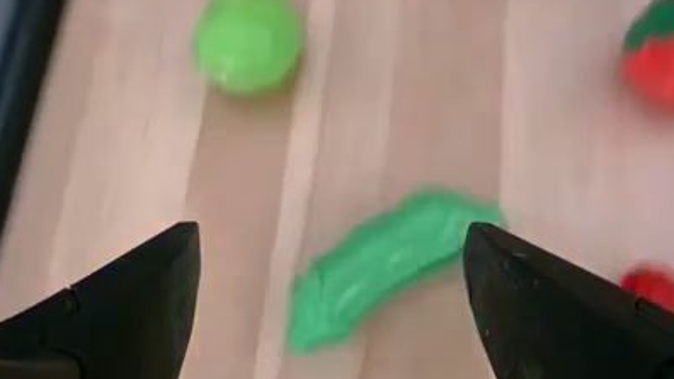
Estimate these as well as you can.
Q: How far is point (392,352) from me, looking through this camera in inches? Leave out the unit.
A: 9.1
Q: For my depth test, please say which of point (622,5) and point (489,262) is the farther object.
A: point (622,5)
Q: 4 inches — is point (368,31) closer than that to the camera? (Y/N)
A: N.
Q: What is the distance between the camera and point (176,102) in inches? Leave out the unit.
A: 10.8
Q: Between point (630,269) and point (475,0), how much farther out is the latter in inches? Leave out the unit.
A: 1.4
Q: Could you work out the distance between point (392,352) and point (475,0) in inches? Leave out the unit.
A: 6.5
